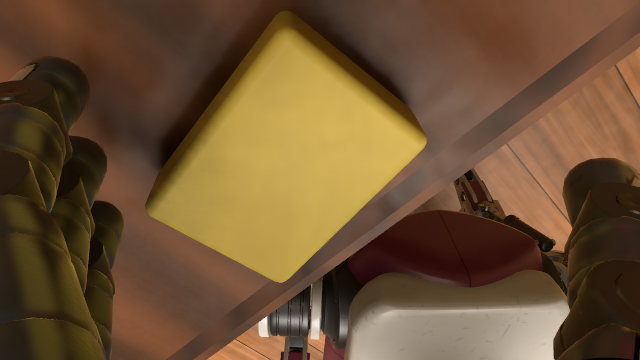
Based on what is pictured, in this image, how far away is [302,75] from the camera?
0.131 meters

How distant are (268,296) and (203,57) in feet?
0.372

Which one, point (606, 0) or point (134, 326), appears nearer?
point (606, 0)

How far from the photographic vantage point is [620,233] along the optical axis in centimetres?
10.1

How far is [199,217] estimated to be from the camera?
15.6 cm

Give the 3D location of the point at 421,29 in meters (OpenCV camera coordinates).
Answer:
(0.033, -0.049, 0.152)

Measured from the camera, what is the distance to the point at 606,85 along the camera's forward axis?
3.226 ft

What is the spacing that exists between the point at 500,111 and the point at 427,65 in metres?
0.035

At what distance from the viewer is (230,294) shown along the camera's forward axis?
21.1 cm

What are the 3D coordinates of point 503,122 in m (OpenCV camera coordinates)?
(0.068, -0.021, 0.173)

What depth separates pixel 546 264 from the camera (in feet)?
1.978

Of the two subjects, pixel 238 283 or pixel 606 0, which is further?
pixel 238 283

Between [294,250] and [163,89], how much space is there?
72mm

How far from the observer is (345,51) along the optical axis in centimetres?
15.4

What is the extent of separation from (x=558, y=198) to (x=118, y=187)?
117.2 centimetres

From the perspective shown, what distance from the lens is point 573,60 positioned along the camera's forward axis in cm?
16.1

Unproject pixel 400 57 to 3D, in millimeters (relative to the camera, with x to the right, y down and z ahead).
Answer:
(27, -41, 156)

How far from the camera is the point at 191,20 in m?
0.145

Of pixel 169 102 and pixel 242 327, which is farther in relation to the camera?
pixel 242 327

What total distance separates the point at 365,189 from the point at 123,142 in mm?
88

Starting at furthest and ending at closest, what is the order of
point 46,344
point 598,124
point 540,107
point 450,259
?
point 598,124 > point 450,259 > point 540,107 > point 46,344

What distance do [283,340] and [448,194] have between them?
0.651 metres

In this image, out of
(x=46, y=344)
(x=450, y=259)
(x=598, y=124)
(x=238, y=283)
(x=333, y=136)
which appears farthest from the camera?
(x=598, y=124)
